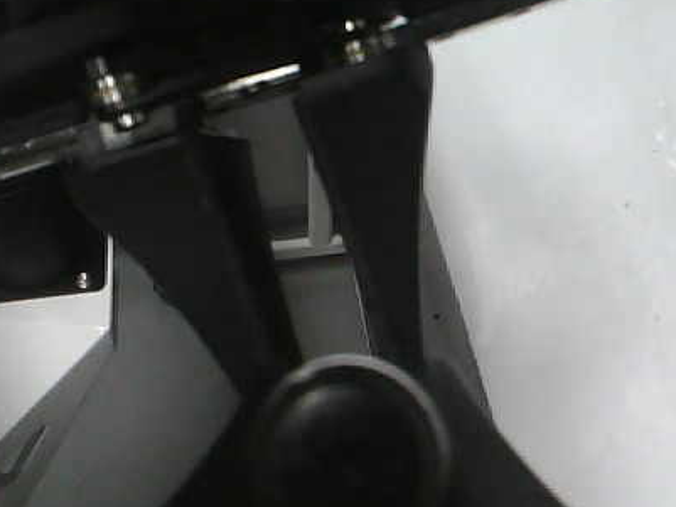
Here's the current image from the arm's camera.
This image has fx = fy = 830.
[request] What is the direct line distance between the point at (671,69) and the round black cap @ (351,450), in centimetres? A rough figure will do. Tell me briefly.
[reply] From the point at (671,69) to the round black cap @ (351,450) it is 30 cm.
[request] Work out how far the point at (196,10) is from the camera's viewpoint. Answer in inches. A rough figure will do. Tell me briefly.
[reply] The camera is separated from the point at (196,10) by 5 in.
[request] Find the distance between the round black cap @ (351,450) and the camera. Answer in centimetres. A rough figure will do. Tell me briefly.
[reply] From where the picture was taken, the round black cap @ (351,450) is about 8 cm away.
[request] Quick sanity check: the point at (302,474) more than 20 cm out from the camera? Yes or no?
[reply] No.
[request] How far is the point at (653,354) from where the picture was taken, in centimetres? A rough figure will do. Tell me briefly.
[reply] From the lens, the point at (653,354) is about 30 cm away.
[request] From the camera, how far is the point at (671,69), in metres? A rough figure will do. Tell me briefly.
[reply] The camera is separated from the point at (671,69) by 0.33 m.
